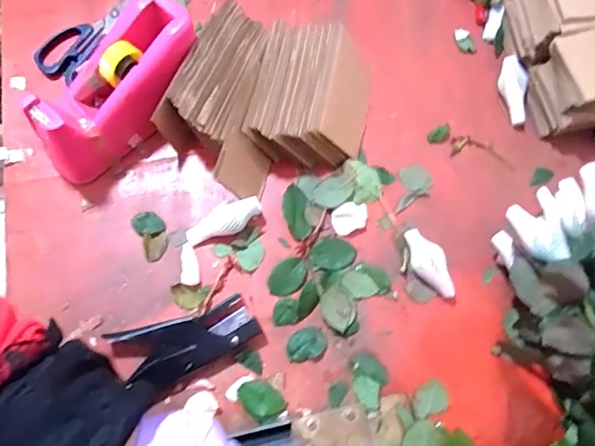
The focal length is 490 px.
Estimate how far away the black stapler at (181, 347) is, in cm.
49.9
